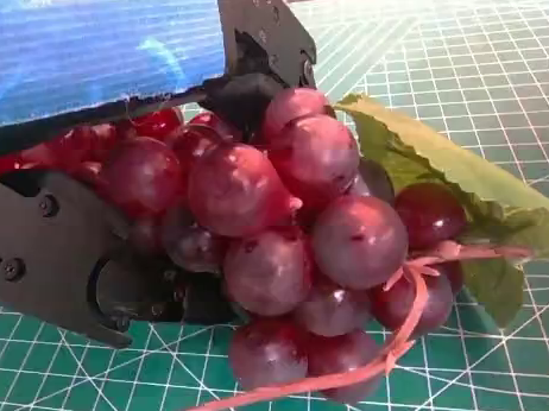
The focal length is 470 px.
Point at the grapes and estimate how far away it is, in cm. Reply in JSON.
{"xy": [283, 248], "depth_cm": 9.1}
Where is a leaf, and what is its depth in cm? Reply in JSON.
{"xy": [461, 189], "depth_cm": 10.0}
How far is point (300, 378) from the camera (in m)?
0.10
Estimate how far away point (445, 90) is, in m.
0.20
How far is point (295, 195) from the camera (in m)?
0.10
